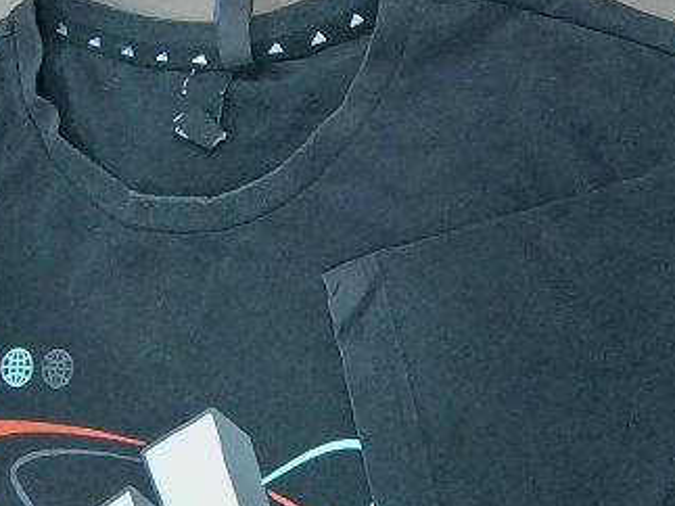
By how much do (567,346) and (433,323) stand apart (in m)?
0.05

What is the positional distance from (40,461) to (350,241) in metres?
0.17

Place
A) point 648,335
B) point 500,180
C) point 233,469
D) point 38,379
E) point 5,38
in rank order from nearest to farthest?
point 648,335 < point 500,180 < point 233,469 < point 38,379 < point 5,38

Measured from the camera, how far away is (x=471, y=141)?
0.39 metres

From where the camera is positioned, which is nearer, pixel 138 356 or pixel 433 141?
pixel 433 141

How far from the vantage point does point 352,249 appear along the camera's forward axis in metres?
0.40

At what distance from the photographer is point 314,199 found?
0.41 m

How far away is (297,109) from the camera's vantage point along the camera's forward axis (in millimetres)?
418

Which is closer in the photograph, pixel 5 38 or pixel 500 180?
pixel 500 180

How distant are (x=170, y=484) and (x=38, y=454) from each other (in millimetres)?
69

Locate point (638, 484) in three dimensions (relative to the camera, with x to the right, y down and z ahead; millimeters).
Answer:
(105, 81, 337)

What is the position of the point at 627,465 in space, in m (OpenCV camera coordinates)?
(0.103, 0.075, 0.341)

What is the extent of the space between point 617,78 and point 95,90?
242 millimetres

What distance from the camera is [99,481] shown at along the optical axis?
42.9cm

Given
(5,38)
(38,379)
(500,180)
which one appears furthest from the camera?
(5,38)

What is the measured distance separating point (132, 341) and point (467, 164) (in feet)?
0.55

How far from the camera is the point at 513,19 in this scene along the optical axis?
1.264 ft

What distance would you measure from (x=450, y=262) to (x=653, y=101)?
0.10 m

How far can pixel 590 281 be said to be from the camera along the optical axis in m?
0.36

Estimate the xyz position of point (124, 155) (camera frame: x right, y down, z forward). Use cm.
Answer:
(-9.8, -4.5, 44.9)

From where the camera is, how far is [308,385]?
399 mm

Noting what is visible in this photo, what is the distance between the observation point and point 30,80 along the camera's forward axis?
0.47 m

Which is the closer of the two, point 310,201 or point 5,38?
point 310,201
